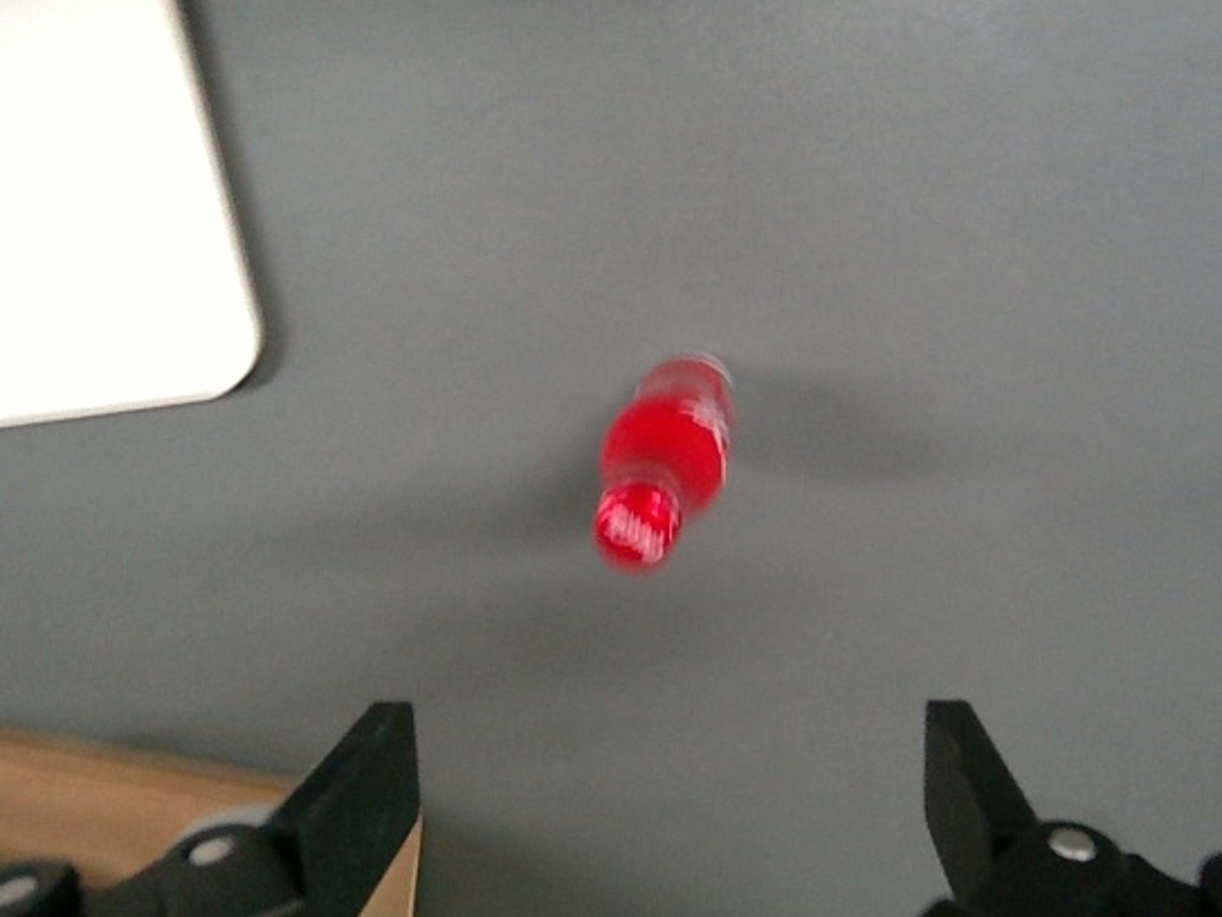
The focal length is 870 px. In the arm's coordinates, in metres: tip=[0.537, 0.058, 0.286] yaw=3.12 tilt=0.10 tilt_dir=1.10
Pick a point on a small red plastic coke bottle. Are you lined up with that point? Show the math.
Small red plastic coke bottle: at (668, 446)
Going straight down, the gripper lands at: (710, 467)
Error right in the picture: about -0.014 m
Error up in the picture: about 0.010 m
Picture right, in the arm's axes = (cos(yaw), sin(yaw)) = (cos(3.12), sin(3.12)) = (-1.000, 0.022)
Picture up, in the arm's axes = (-sin(yaw), cos(yaw)) = (-0.022, -1.000)
Move = error right * picture right + error up * picture up = -0.014 * (-1.000, 0.022) + 0.010 * (-0.022, -1.000) = (0.014, -0.010) m
Target = tip + move = (0.537, 0.058) + (0.014, -0.010) = (0.551, 0.048) m
Length of the move = sqrt(0.014^2 + (-0.010)^2) = 0.017 m
Lined up (within 0.02 m)? 0.017 < 0.02, so yes
